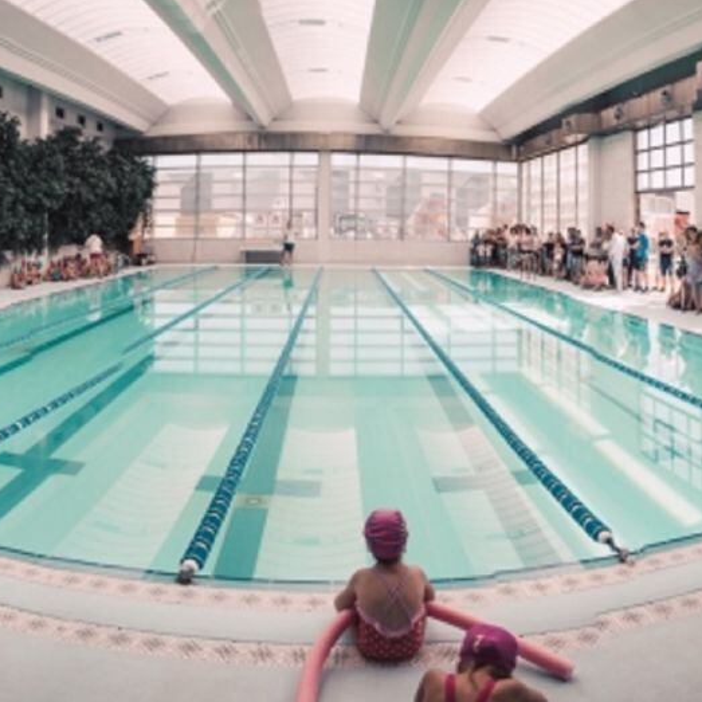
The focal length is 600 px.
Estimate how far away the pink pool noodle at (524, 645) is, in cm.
159.5
